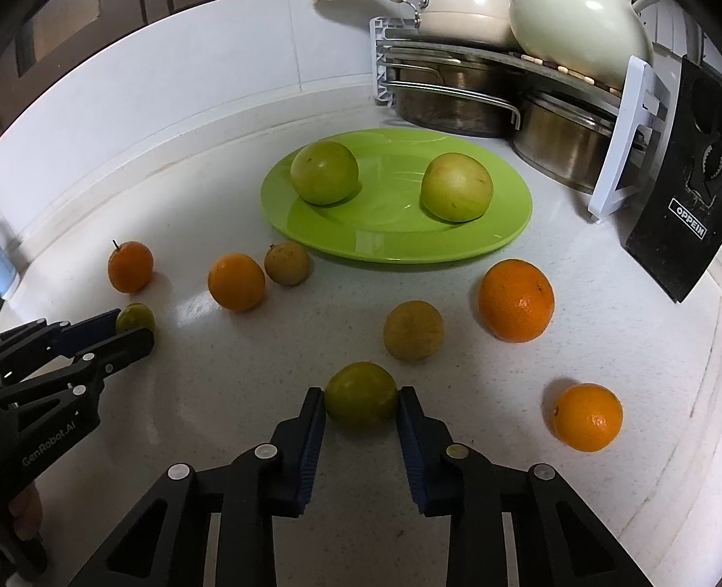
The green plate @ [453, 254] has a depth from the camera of 15.7 cm.
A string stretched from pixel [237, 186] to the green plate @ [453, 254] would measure 23.0 cm.
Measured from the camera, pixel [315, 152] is 19.2 cm away.
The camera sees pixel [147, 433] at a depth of 11.6 cm.
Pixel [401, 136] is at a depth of 28.9 cm.
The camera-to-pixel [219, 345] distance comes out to 15.1 cm.
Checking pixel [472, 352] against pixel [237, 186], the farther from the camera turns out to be pixel [237, 186].
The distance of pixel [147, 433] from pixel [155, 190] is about 32.7 cm.
